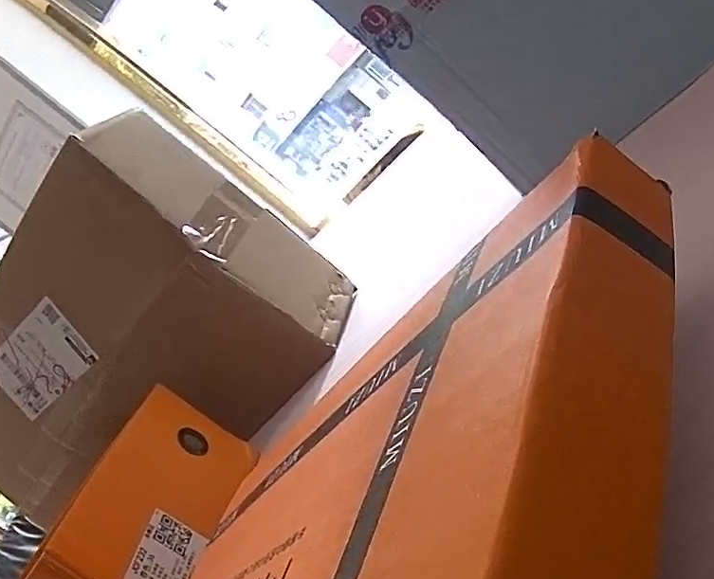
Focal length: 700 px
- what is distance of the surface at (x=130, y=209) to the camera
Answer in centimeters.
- About 56.0 centimeters.
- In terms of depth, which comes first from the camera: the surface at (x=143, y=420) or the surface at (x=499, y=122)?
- The surface at (x=499, y=122).
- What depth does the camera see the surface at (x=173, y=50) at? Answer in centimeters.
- About 347.9 centimeters.
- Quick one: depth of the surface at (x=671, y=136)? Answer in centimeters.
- About 34.7 centimeters.
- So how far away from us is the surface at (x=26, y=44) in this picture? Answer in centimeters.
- About 203.4 centimeters.
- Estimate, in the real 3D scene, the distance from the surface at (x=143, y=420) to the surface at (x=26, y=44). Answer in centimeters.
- About 200.2 centimeters.
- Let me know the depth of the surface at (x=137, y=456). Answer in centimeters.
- About 46.9 centimeters.
